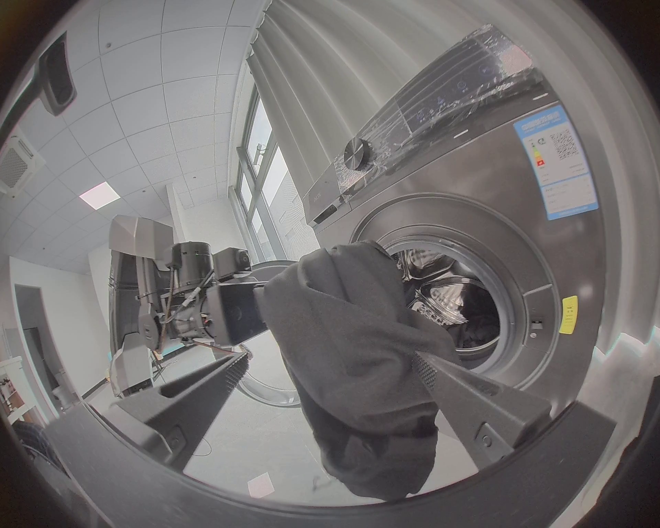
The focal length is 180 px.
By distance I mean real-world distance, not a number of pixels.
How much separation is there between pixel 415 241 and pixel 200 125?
9.694 feet

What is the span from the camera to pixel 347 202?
361mm

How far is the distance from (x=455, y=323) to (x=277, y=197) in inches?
93.85

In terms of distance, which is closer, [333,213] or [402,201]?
[402,201]

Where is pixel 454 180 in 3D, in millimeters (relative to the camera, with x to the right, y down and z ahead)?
(157, -105, 185)

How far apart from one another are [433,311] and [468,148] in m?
0.567

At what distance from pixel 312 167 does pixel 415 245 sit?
0.964 metres

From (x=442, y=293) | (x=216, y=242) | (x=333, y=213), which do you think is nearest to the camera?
(x=333, y=213)

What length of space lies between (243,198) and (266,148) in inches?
75.76

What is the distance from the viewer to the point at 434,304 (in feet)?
1.943

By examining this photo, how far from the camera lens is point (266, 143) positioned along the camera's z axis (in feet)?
6.221

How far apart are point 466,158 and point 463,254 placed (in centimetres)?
12.7

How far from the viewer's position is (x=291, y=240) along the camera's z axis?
2.431m

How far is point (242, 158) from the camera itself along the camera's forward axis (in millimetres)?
2494

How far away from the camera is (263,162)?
211.9 cm

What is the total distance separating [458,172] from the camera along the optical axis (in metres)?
0.177

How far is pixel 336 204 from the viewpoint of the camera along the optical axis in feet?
1.288

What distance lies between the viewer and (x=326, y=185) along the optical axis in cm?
40.0

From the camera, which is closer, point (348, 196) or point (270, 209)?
point (348, 196)

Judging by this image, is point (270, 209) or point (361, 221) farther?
point (270, 209)

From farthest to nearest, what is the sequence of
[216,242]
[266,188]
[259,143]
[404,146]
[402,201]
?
[216,242] > [266,188] > [259,143] > [402,201] > [404,146]

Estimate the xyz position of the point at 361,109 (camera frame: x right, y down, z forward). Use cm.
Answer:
(14.0, -69.8, 64.4)

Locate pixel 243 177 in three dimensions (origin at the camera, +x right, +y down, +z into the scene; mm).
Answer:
(-1642, -1637, 2979)
